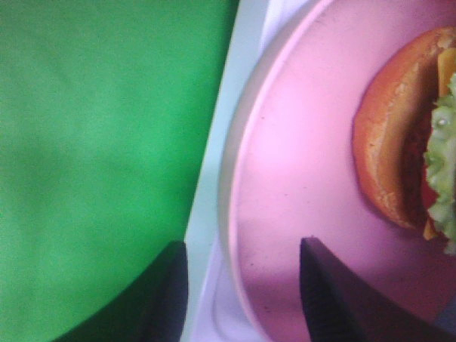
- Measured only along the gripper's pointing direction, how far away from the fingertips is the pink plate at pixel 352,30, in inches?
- 3.1 in
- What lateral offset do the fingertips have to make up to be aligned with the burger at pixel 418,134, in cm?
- 8.9 cm right
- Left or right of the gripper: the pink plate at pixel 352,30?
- Right
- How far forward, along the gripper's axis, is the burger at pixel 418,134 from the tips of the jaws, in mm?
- 79 mm
